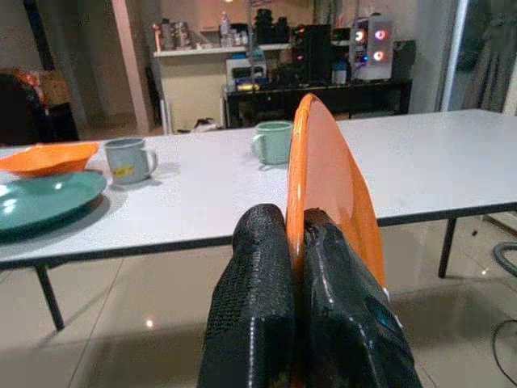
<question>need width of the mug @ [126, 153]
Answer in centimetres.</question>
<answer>9.3 centimeters</answer>
